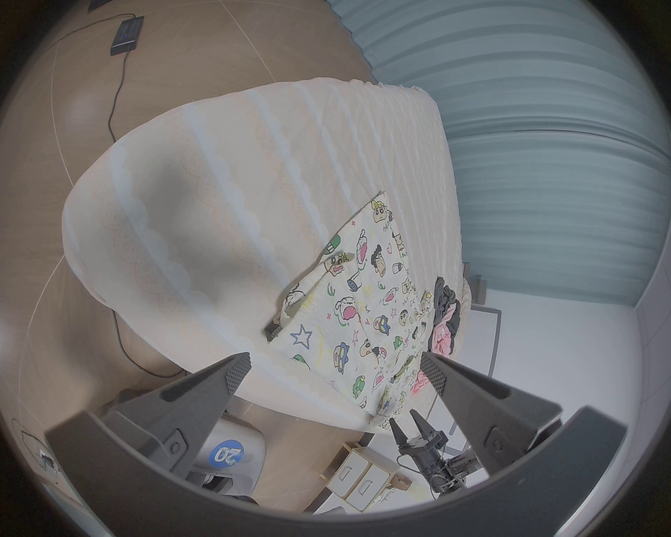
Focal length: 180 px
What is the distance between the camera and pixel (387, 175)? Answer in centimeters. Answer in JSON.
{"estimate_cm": 33.6}

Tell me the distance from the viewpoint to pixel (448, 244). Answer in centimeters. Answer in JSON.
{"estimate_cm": 83.3}

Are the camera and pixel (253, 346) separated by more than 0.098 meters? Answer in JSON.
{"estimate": true}

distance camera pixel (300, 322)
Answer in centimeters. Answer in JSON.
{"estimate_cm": 17.3}

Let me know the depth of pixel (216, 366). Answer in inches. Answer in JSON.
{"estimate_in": 2.5}

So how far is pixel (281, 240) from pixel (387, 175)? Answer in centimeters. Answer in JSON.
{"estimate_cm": 27.4}

